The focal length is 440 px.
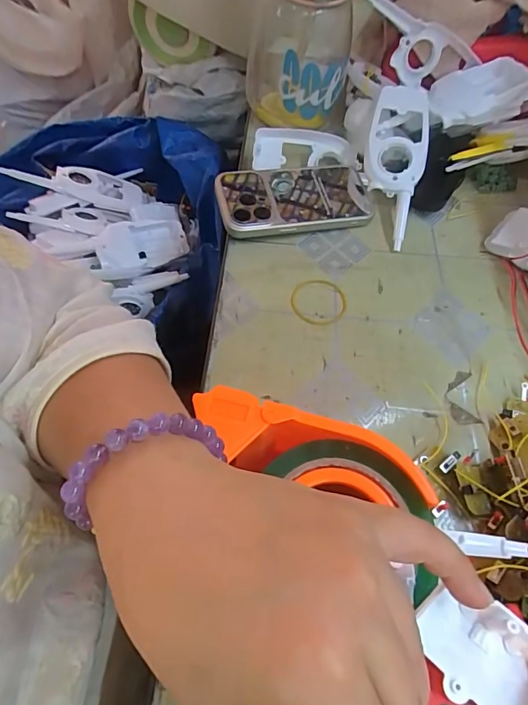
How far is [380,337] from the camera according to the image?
1.194 feet

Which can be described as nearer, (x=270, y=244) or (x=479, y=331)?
(x=479, y=331)

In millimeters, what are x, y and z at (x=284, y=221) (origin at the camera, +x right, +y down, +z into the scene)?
(19, -121, 403)

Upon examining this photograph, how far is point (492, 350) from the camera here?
0.359 meters

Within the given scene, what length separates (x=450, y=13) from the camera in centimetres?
43.2

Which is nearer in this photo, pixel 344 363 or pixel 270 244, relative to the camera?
pixel 344 363

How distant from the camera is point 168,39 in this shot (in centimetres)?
65.9

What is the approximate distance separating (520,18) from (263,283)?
0.380m

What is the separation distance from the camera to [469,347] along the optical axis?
35.8 cm

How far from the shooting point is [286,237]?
0.417 m

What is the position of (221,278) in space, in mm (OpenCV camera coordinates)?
(-38, -66, 393)

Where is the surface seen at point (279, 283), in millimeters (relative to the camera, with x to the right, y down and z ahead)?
(14, -61, 390)

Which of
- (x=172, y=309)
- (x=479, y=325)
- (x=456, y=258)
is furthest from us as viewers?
(x=172, y=309)

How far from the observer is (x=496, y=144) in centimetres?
43.3

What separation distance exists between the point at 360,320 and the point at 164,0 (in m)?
0.722

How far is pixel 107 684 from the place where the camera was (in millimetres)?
276

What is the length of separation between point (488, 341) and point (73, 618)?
1.164 feet

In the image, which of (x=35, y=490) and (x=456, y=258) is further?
(x=456, y=258)

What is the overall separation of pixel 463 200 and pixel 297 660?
46.5 cm

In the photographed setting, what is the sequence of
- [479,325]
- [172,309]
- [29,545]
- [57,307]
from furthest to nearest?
[172,309]
[479,325]
[57,307]
[29,545]

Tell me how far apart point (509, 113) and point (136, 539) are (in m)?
0.524

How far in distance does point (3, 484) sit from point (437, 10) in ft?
1.778

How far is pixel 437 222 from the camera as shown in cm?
43.9
